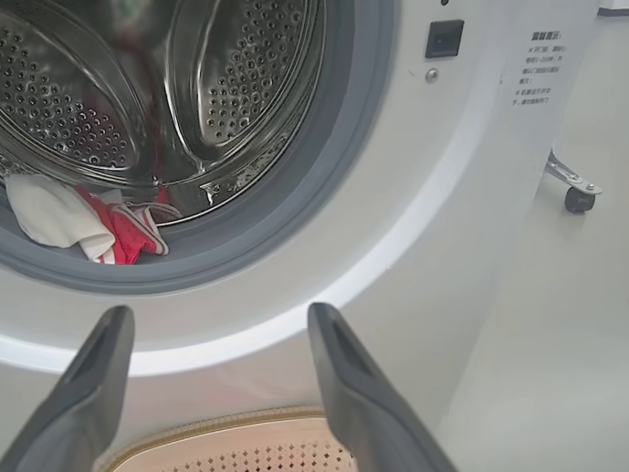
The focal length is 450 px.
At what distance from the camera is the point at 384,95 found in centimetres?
31.4

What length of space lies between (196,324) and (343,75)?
0.22 m

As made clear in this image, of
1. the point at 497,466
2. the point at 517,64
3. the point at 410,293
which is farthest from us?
the point at 497,466

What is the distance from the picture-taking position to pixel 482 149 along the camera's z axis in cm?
34.4

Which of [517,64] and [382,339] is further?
[382,339]

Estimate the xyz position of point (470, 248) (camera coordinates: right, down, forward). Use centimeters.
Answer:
(12.3, 1.2, 39.8)

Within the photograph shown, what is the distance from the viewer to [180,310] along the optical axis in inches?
13.92

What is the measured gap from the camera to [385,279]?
1.288ft

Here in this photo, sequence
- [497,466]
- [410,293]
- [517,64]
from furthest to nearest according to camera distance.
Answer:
[497,466] → [410,293] → [517,64]

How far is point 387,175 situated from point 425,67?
7.4cm

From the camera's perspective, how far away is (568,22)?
0.31 meters

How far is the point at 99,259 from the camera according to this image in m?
0.32

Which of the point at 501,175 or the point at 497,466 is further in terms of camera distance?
the point at 497,466

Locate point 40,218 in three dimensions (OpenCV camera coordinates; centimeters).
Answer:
(-19.3, -1.4, 28.9)

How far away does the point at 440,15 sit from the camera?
0.974 feet

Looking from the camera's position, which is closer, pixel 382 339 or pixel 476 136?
pixel 476 136

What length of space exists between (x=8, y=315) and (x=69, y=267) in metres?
0.06

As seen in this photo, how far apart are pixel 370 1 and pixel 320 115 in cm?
7.0

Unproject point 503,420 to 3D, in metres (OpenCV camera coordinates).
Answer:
(0.285, 0.284, 0.739)

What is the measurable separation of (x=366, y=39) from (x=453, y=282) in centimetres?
22.2

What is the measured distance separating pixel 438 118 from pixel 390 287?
14.2 cm

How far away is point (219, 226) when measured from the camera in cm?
34.6

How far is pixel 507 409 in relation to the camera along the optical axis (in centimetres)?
76.2
